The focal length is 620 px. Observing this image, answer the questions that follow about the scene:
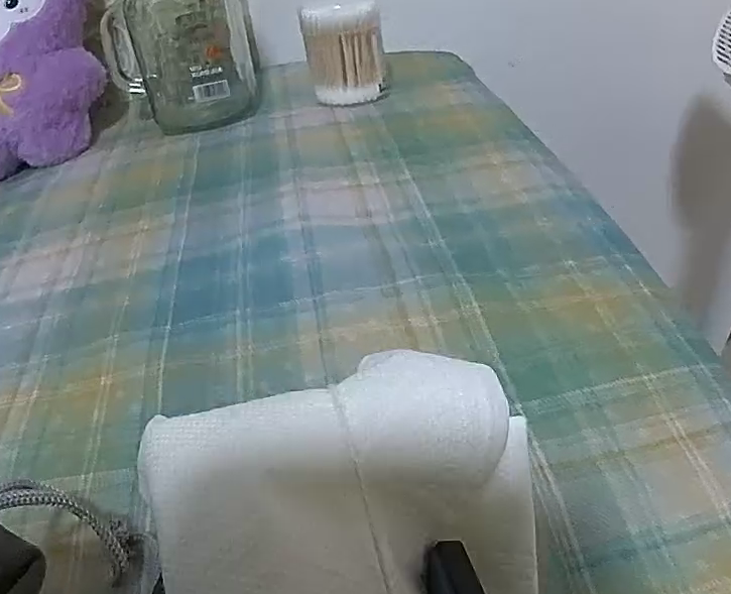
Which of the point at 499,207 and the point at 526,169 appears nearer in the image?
the point at 499,207

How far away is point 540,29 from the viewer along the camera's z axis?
20.98 inches

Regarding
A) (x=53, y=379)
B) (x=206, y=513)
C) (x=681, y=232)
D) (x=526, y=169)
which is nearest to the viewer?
(x=206, y=513)

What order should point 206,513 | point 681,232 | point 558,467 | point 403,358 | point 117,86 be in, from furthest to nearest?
point 681,232 → point 117,86 → point 558,467 → point 403,358 → point 206,513

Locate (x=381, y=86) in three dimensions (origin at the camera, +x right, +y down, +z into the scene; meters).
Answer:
(0.013, -0.154, 0.436)

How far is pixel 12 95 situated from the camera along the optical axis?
39.1cm

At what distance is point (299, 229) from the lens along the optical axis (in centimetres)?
29.6

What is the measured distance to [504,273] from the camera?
0.254 m

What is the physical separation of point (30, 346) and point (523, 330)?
21.0cm

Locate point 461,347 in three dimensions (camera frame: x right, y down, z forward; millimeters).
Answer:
(34, 18, 221)

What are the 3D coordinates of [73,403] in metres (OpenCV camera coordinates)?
(-0.112, 0.038, 0.218)

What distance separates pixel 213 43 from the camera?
0.399 m

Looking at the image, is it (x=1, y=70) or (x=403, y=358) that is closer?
(x=403, y=358)

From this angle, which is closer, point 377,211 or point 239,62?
point 377,211

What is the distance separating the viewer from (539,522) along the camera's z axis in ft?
0.529

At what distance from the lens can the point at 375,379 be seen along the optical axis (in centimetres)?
10.5

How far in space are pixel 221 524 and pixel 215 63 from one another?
1.259 feet

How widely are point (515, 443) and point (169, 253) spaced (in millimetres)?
226

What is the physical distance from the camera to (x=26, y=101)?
0.396 metres

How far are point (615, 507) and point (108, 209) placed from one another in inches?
12.25

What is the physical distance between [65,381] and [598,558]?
0.205 meters

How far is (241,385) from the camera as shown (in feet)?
0.707
